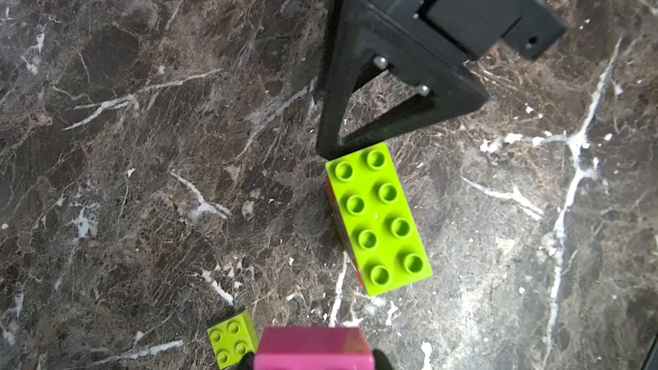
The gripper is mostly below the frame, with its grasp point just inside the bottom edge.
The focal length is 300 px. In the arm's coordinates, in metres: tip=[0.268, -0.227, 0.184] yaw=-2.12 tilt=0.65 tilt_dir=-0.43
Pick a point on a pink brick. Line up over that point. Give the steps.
Pink brick: pixel (312, 363)
Where the gripper would land: (307, 364)
Error right in the picture ≈ 0.002 m
Error up in the picture ≈ 0.006 m
Picture right, in the arm's axes = (cos(yaw), sin(yaw)) = (cos(-2.12), sin(-2.12)) = (-0.522, -0.853)
Picture up, in the arm's axes = (-sin(yaw), cos(yaw)) = (0.853, -0.522)
Move = error right · picture right + error up · picture up = 0.002 · (-0.522, -0.853) + 0.006 · (0.853, -0.522) = (0.004, -0.005) m
Target = tip + move = (0.268, -0.227) + (0.004, -0.005) = (0.272, -0.232) m
Length of the move = √(0.004² + (-0.005)²) = 0.006 m
Lined up before the move (within 0.02 m)? 0.006 < 0.02, so yes
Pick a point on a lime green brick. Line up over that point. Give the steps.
Lime green brick: pixel (381, 234)
Where the gripper would land: (307, 364)
Error right in the picture ≈ 0.032 m
Error up in the picture ≈ 0.040 m
Picture right, in the arm's axes = (cos(yaw), sin(yaw)) = (cos(-2.12), sin(-2.12)) = (-0.522, -0.853)
Picture up, in the arm's axes = (-sin(yaw), cos(yaw)) = (0.853, -0.522)
Move = error right · picture right + error up · picture up = 0.032 · (-0.522, -0.853) + 0.040 · (0.853, -0.522) = (0.017, -0.048) m
Target = tip + move = (0.268, -0.227) + (0.017, -0.048) = (0.285, -0.275) m
Length of the move = √(0.017² + (-0.048)²) = 0.051 m
Lined up before the move (within 0.02 m)? 0.051 ≥ 0.02, so no
